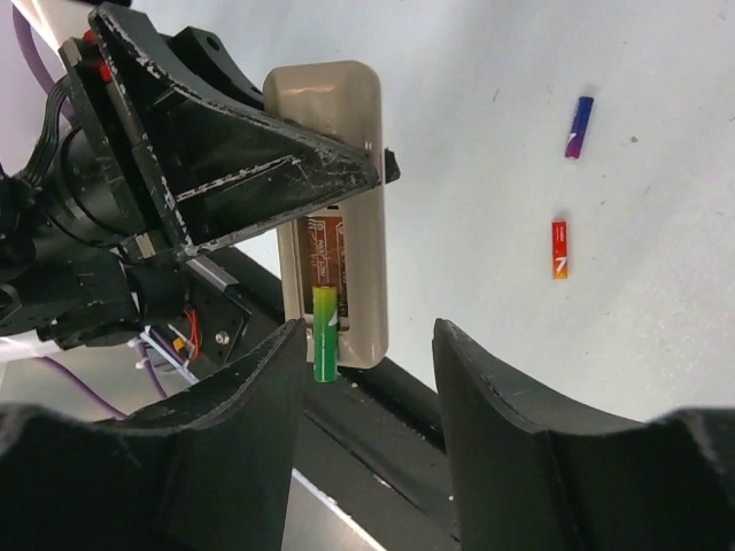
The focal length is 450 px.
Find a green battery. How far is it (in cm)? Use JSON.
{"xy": [325, 295], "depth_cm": 19.3}
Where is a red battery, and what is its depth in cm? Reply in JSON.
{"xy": [559, 238], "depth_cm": 33.3}
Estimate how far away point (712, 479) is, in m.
0.03
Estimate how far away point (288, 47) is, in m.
0.42
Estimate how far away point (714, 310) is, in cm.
30.4
